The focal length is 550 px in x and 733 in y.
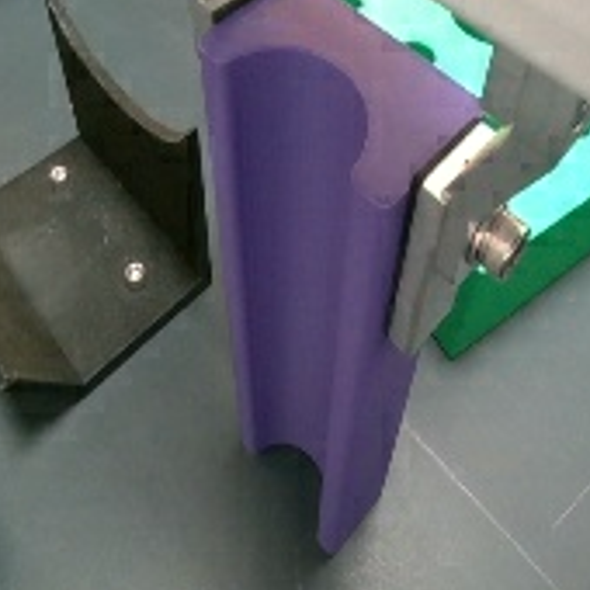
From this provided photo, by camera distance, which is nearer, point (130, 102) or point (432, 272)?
point (432, 272)

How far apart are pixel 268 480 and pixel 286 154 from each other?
4.79 inches

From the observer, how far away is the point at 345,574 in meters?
0.218

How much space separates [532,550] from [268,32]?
0.622ft

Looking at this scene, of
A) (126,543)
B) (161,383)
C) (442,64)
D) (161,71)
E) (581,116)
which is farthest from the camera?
(161,71)

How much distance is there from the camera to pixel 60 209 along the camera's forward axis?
11.82 inches

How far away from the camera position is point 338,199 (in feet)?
0.515

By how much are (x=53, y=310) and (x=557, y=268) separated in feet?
0.854

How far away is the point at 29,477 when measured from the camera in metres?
0.231

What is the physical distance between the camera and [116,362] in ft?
0.847

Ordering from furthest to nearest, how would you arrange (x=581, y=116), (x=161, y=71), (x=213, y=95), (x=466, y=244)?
(x=161, y=71)
(x=213, y=95)
(x=466, y=244)
(x=581, y=116)

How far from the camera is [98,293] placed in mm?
274

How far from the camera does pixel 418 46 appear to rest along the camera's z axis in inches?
12.63

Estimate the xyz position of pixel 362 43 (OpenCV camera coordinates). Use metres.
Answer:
(0.017, -0.046, 0.135)

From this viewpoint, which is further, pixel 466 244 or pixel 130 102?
pixel 130 102

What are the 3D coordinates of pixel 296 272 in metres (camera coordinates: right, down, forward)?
(0.001, -0.005, 0.177)

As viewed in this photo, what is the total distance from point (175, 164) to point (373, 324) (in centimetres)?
14.4

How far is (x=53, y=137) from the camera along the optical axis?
0.341m

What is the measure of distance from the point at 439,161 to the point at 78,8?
38.2 cm

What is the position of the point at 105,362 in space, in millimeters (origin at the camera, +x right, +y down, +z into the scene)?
(-89, 24, 254)

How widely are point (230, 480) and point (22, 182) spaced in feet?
0.602

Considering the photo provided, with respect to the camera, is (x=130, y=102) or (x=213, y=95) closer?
(x=213, y=95)

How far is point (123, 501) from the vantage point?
0.228 metres
